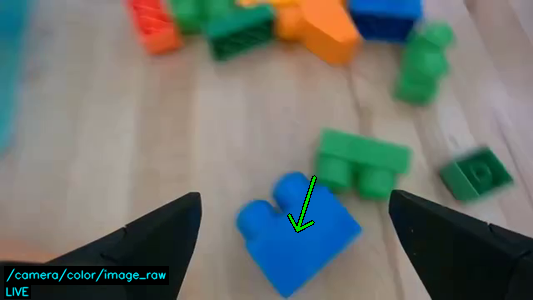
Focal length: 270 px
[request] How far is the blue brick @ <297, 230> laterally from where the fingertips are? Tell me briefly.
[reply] 0.007 m right, more or less.
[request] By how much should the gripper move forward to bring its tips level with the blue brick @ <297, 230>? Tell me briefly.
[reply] 0.043 m.
